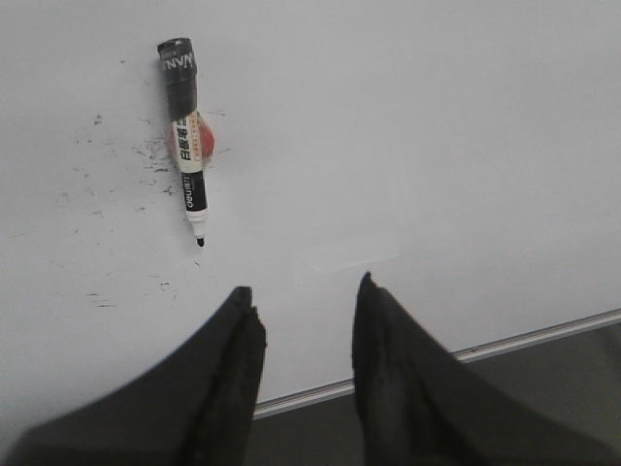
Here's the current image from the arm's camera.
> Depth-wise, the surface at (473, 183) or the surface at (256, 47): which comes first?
surface at (256, 47)
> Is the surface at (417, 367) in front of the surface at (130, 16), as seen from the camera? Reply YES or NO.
YES
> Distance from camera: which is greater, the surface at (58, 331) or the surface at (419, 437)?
surface at (58, 331)
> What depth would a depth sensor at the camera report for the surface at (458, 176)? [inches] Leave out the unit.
15.0
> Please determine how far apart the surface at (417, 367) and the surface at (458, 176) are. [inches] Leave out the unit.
12.6
